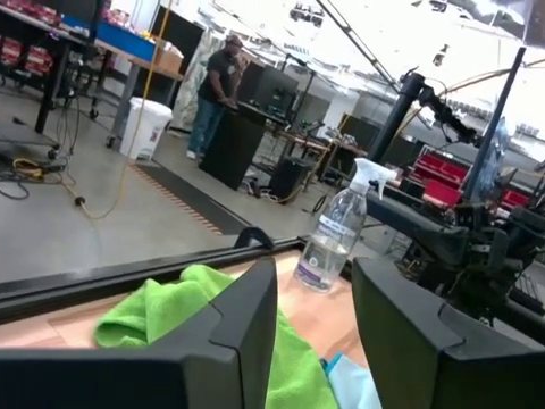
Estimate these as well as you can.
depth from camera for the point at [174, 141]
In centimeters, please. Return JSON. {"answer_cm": 528.7}
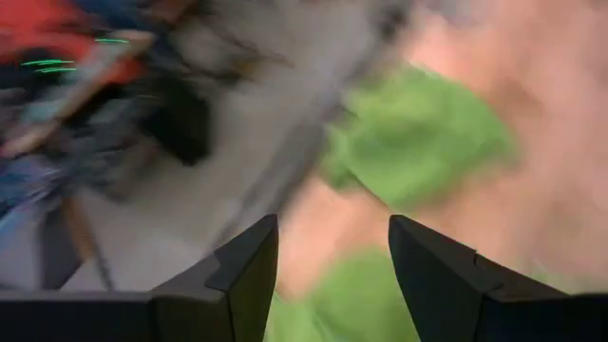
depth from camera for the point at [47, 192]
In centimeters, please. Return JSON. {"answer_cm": 347.3}
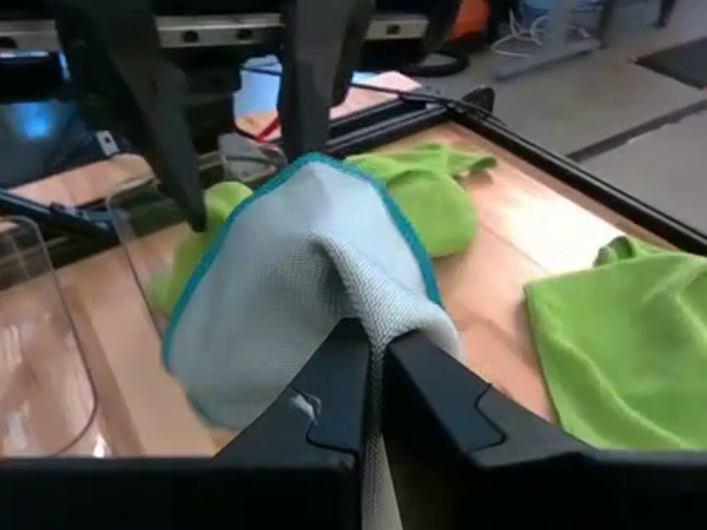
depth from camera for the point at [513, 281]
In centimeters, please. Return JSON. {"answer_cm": 53.6}
